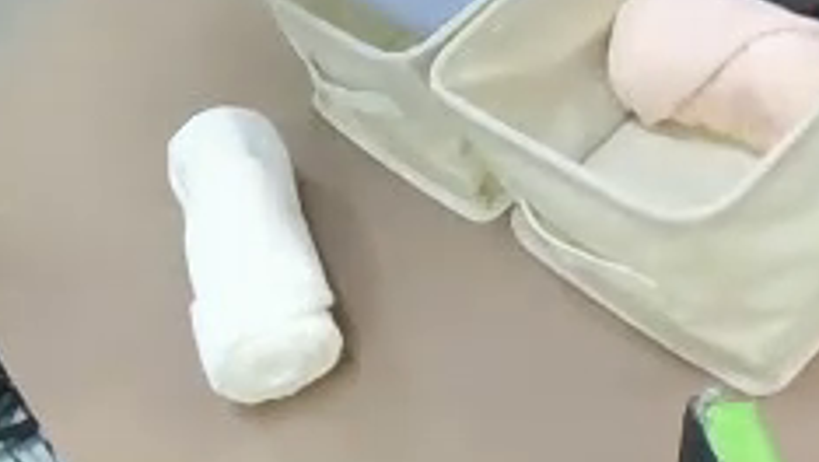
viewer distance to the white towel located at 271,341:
71.7 centimetres.
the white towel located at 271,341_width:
7.5 centimetres.
